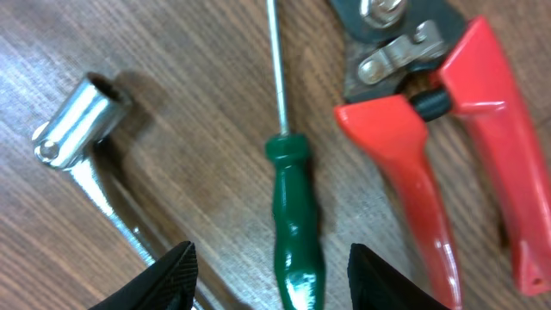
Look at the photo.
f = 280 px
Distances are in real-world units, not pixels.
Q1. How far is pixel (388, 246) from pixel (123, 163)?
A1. From pixel (388, 246) to pixel (123, 163) it is 0.109 m.

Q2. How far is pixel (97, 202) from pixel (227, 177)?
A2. From pixel (97, 202) to pixel (227, 177) it is 0.045 m.

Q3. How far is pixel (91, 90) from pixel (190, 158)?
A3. From pixel (91, 90) to pixel (190, 158) it is 0.038 m.

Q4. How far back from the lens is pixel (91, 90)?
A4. Measured from the camera, pixel (91, 90) is 0.083 m away.

